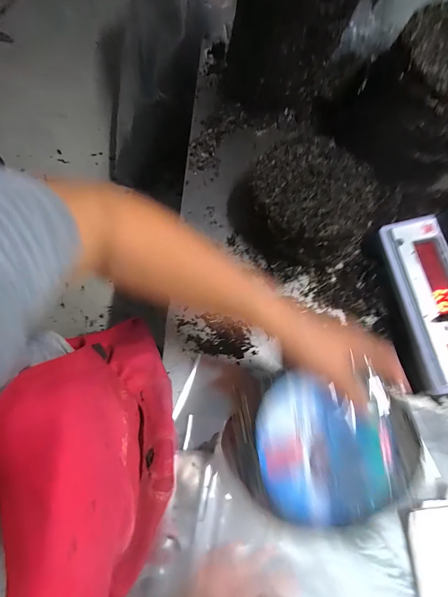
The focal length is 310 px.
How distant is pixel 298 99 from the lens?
2.250ft

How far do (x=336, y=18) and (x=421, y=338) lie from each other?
555mm

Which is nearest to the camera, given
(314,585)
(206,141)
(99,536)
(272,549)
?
(99,536)

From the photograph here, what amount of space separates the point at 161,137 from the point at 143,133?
74mm

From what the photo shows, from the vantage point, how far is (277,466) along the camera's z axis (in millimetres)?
338

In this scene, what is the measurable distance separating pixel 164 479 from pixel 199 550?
0.104 m

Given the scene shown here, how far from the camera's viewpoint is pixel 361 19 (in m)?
0.905

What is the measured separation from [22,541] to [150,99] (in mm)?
1275

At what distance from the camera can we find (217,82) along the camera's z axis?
0.741 m

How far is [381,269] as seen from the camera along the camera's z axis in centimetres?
53.6

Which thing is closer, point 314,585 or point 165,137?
point 314,585

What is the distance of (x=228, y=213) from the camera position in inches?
23.18

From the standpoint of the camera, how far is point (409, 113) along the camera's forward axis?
0.526 metres

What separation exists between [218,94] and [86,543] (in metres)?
0.824

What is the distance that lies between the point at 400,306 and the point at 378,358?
20.7cm

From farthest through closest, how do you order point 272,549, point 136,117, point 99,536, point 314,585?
point 136,117 → point 272,549 → point 314,585 → point 99,536

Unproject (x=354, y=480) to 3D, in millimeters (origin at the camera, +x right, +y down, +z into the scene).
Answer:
(141, 198, 336)

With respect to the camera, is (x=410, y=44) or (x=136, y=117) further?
(x=136, y=117)

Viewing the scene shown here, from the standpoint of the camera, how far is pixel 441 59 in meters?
0.496

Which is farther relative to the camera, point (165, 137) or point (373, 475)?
point (165, 137)

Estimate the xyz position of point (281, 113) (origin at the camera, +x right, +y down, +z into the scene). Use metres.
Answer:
(0.131, -0.423, 0.706)

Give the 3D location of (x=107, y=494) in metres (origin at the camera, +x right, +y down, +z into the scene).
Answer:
(-0.090, 0.152, 0.240)

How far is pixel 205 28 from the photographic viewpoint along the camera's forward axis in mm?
870
